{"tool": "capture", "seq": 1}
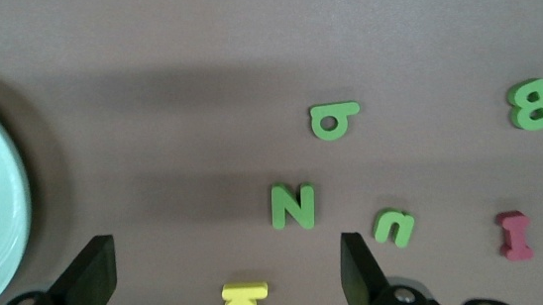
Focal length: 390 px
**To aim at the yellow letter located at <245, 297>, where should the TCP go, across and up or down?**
right by 0.006 meters; down by 0.095 meters

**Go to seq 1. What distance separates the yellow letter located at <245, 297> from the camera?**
roughly 0.275 meters

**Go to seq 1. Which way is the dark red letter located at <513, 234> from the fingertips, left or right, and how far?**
right by 0.187 meters

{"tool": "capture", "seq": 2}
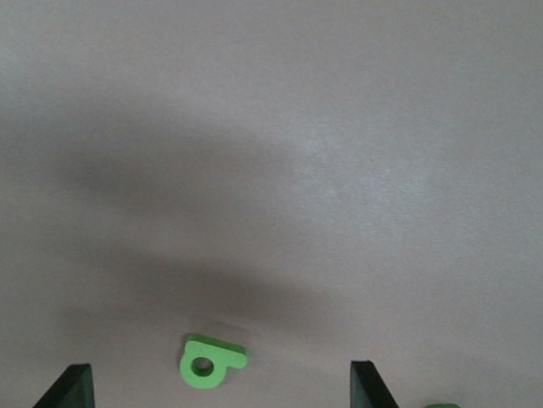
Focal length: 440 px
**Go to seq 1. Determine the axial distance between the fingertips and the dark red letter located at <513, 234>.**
roughly 0.087 meters

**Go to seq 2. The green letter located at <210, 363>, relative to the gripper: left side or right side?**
left

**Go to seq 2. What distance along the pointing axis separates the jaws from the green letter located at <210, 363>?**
roughly 0.061 meters

